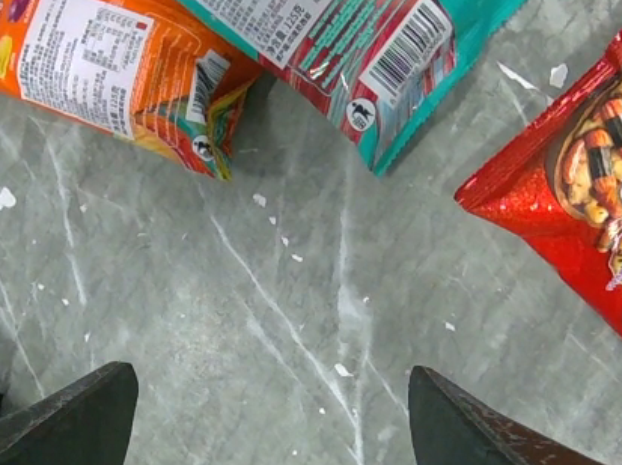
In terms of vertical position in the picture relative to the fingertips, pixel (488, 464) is further down.
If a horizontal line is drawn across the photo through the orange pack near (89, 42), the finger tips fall below it.
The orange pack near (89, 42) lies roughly 17 cm from the fingertips.
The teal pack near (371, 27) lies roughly 13 cm from the fingertips.
